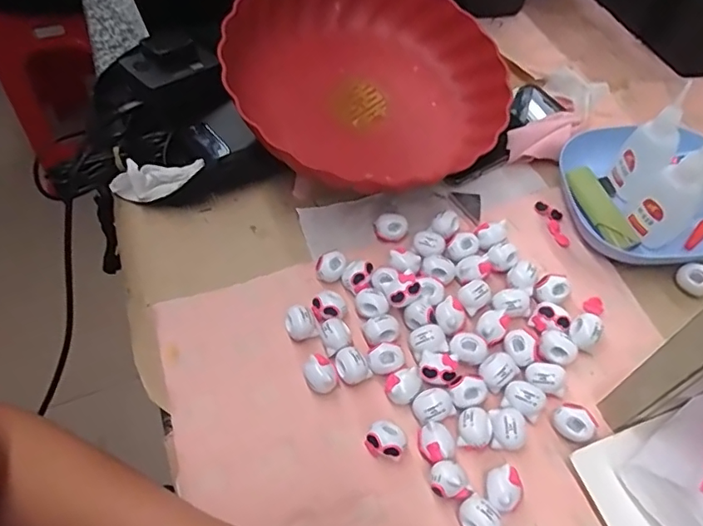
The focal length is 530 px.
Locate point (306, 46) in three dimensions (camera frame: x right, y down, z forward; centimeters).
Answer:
(-4.4, -20.7, 52.6)

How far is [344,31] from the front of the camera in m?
0.543

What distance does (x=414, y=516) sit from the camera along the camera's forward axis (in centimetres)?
32.3

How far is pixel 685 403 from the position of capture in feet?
1.084

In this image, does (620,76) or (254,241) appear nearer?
(254,241)

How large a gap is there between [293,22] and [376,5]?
88 mm

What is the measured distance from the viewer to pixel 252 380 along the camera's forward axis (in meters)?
0.381

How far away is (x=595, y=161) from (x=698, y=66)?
0.187 meters

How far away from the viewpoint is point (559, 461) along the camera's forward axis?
1.131 ft

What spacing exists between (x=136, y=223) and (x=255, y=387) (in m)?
0.206

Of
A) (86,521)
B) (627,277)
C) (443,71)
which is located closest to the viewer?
(86,521)

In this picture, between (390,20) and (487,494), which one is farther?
(390,20)

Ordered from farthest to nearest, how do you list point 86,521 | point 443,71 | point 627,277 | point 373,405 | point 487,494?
point 443,71 > point 627,277 > point 373,405 > point 487,494 > point 86,521

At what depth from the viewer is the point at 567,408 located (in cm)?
34.4

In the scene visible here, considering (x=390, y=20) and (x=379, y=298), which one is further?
(x=390, y=20)

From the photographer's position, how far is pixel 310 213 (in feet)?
1.482

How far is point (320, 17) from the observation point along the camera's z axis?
53.4 centimetres

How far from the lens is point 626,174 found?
1.511ft

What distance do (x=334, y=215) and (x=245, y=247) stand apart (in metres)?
0.082

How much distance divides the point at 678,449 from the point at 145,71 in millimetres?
520

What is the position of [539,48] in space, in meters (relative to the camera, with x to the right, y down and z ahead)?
(0.201, -0.229, 0.602)

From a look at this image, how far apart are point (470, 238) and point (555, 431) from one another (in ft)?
0.511

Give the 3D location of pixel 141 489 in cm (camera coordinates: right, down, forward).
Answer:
(-12.5, 13.5, 30.2)
